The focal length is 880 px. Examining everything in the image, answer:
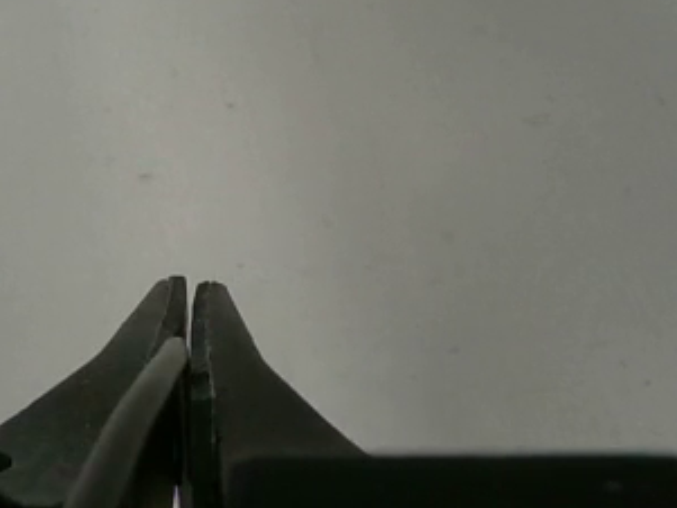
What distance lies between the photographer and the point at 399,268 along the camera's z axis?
0.318 m

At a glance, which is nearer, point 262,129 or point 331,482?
point 331,482

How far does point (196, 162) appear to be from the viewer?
0.349 metres

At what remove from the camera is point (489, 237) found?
0.316 metres

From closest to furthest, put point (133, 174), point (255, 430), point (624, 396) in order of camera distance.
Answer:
point (255, 430) < point (624, 396) < point (133, 174)

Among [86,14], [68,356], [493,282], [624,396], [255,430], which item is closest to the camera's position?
[255,430]

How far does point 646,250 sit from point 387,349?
0.299ft

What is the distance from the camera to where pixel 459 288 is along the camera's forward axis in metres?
0.311

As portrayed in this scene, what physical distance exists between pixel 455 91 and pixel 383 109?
0.028 metres

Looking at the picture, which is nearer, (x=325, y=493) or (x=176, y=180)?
(x=325, y=493)

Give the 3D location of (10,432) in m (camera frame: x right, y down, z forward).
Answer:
(-0.032, 0.017, 0.083)

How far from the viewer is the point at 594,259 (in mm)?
306

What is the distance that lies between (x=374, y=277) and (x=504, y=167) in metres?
0.061

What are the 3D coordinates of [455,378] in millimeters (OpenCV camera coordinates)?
(38, 41, 301)

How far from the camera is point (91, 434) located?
8.4 cm

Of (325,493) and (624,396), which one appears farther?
(624,396)

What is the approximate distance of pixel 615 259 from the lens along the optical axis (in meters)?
0.305

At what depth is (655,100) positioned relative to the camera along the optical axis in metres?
0.322

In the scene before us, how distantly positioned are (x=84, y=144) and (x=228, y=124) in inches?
2.53

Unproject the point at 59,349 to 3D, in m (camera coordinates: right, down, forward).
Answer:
(-0.108, 0.037, 0.332)

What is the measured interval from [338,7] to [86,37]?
0.116 m

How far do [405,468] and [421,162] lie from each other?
299 millimetres

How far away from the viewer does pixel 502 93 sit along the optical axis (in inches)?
13.17
